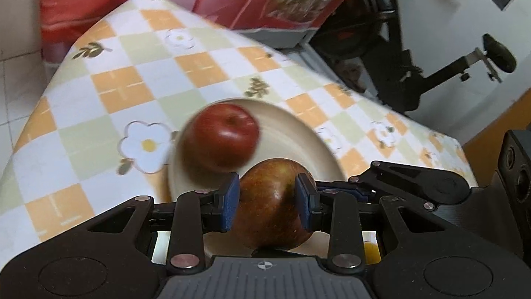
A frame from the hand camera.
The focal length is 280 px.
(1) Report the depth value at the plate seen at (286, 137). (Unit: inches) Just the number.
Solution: 12.6
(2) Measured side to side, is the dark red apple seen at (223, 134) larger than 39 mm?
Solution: yep
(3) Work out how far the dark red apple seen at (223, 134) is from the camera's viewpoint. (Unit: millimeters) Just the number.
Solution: 216
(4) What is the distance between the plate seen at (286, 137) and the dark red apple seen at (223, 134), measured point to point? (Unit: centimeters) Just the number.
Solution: 12.0
